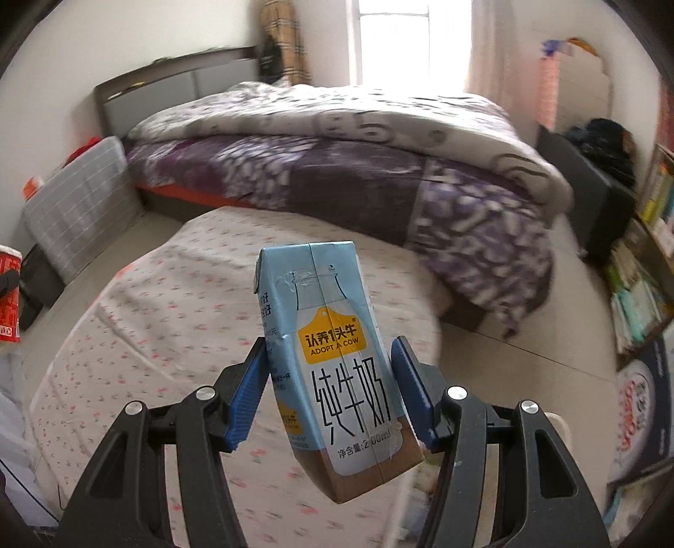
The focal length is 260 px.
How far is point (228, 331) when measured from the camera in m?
0.323

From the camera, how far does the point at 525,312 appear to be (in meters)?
0.368

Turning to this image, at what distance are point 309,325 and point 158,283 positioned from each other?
41.8 cm

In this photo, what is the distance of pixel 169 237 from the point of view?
3.213 ft

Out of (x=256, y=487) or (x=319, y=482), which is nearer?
(x=319, y=482)

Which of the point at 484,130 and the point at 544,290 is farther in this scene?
the point at 484,130

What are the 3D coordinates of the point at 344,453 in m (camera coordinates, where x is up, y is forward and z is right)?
(-0.066, 0.083, 0.005)

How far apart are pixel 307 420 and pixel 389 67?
267.8 centimetres

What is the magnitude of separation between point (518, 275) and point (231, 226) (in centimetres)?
54.1

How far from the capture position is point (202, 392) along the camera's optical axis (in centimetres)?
7.1

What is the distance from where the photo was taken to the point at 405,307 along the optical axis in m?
0.334

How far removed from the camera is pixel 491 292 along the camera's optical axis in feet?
1.247

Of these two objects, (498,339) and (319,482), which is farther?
(498,339)

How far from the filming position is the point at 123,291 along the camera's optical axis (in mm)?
378

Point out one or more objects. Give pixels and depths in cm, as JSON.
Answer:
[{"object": "pale blue milk carton", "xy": [337, 379], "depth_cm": 9.6}]

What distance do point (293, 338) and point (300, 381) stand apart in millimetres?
17

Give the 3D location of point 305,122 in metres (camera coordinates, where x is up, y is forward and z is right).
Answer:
(0.403, 0.577, -0.068)

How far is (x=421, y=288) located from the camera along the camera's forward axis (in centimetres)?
37.8
